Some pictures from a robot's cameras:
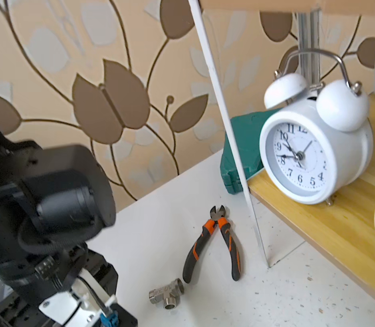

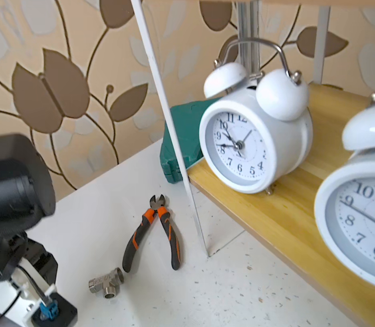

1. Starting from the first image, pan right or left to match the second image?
right
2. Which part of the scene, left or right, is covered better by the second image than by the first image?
right
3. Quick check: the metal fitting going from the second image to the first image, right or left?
right
